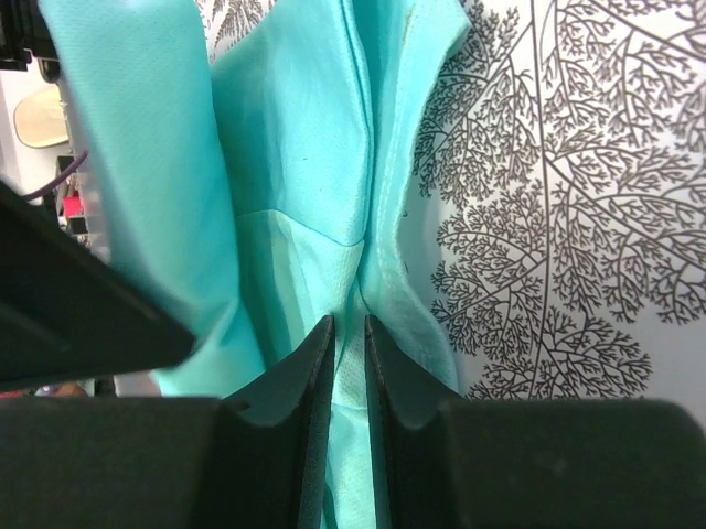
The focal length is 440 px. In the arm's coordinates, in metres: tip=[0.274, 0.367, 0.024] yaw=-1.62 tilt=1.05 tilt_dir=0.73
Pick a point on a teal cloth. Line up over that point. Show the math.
Teal cloth: pixel (254, 175)
Going straight down, the gripper lands at: (349, 324)
Offset right in the image ≈ -0.052 m
Offset up in the image ≈ 0.051 m
Image right, in the arm's axes = (cos(yaw), sin(yaw)) = (cos(-1.62), sin(-1.62)) = (-0.049, -0.999)
Image up, in the arm's axes = (-sin(yaw), cos(yaw)) = (0.999, -0.049)
Move = offset right · image right + offset up · image up = -0.052 · (-0.049, -0.999) + 0.051 · (0.999, -0.049) = (0.053, 0.049) m
New position = tip + move = (0.274, 0.367) + (0.053, 0.049) = (0.327, 0.416) m
Distance to move = √(0.053² + 0.049²) = 0.072 m
Lined up already (within 0.02 m)? 0.072 ≥ 0.02, so no
